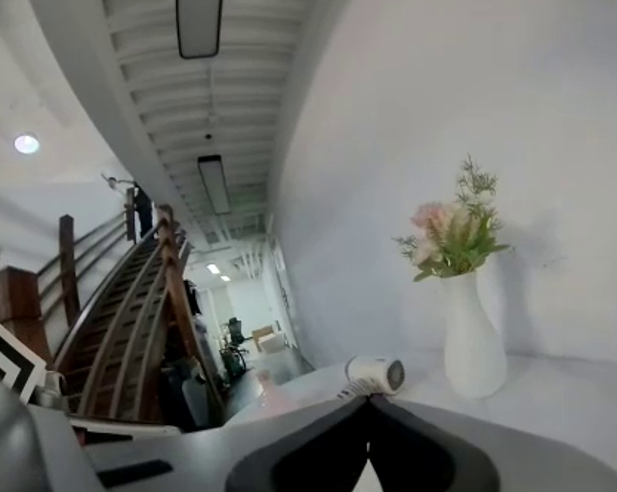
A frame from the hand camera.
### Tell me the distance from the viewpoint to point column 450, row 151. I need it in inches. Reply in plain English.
The estimated depth of point column 450, row 151 from the camera is 16in.

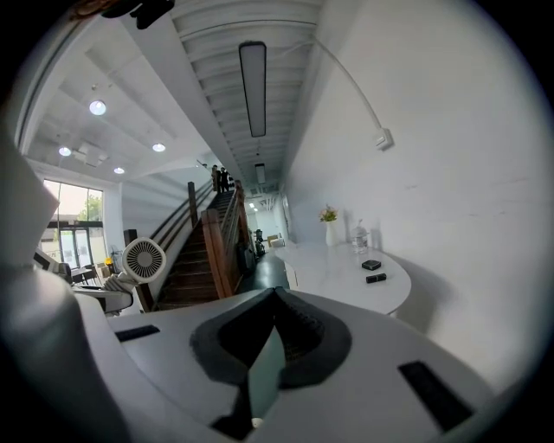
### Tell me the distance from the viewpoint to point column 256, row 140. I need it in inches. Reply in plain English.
The estimated depth of point column 256, row 140 from the camera is 85in.

